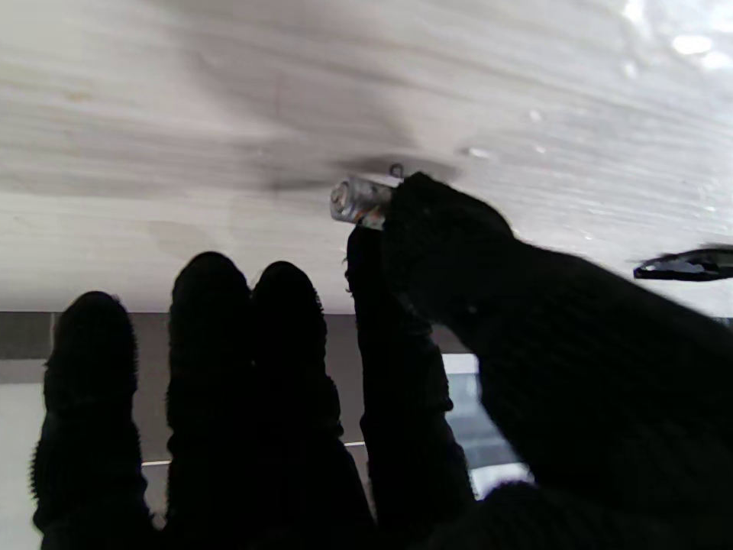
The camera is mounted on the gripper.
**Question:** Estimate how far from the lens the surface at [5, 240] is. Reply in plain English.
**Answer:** 12.9 cm from the camera.

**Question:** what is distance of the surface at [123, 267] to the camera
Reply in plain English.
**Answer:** About 17.6 cm.

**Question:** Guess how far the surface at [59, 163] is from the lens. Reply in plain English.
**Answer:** Roughly 8.2 cm from the viewpoint.

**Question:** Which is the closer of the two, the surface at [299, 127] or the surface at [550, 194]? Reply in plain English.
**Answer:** the surface at [299, 127]

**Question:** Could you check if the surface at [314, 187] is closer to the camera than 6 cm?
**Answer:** No

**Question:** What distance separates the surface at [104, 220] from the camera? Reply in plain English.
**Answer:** 11.7 cm.

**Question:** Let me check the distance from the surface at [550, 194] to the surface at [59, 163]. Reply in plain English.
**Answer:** The distance is about 12.1 cm.

